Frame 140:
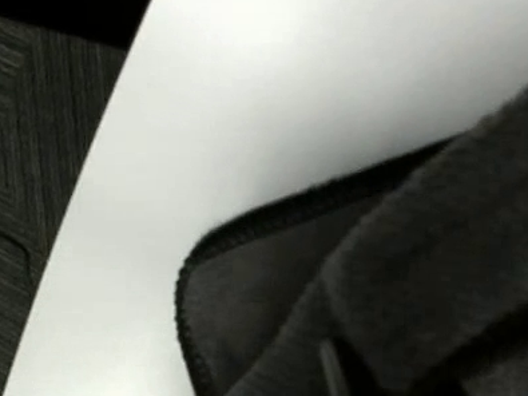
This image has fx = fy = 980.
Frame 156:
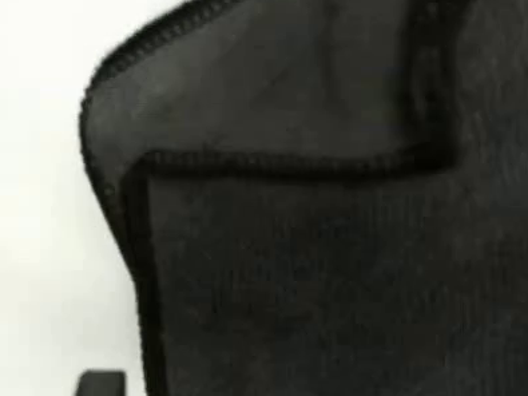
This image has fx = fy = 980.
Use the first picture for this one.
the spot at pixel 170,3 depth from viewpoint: 249 mm.
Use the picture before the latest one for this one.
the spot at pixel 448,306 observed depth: 170 mm.
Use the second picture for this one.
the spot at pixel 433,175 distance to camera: 211 mm.
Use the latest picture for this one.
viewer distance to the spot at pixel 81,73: 237 mm.
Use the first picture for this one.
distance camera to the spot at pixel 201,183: 246 mm.
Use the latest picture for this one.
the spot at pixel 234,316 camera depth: 225 mm.
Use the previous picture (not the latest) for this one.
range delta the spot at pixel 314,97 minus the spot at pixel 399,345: 68 mm.
